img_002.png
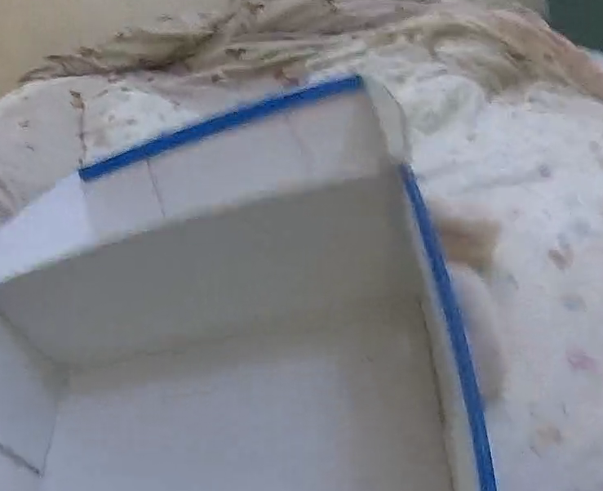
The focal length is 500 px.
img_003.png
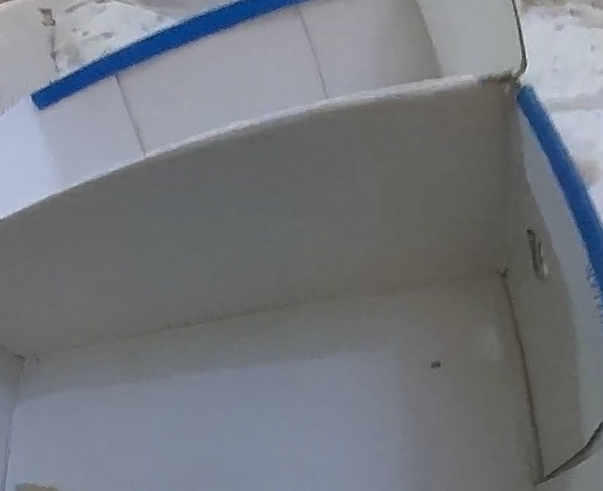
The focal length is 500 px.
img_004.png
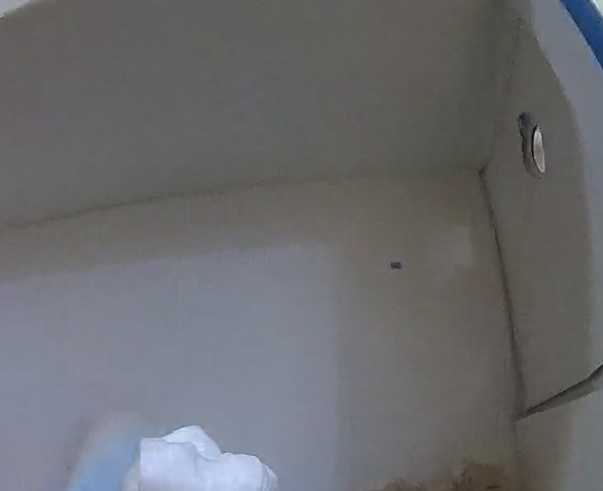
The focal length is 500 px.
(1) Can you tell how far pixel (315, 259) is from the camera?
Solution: Roughly 8.2 inches
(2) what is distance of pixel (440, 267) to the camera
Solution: Roughly 7.8 inches
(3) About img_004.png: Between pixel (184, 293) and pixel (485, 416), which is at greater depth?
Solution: Pixel (184, 293)
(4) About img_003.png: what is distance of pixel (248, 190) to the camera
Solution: Roughly 8.2 inches
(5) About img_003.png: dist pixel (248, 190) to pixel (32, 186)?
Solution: Roughly 11.0 inches
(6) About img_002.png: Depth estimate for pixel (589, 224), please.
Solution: Roughly 18.6 inches
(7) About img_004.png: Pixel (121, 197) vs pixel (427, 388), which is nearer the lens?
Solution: Pixel (427, 388)
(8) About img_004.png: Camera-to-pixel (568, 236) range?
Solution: Roughly 5.2 inches
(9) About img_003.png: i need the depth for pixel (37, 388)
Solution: Roughly 11.8 inches
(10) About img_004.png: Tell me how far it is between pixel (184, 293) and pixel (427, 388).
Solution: Roughly 4.2 inches
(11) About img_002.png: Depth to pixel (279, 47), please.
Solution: Roughly 53.5 inches
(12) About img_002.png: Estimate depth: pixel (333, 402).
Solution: Roughly 12.9 inches
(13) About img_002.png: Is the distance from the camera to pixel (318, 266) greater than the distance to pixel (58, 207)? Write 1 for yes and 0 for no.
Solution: 0
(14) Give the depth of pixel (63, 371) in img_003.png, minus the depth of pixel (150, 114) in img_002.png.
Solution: -30.1 inches
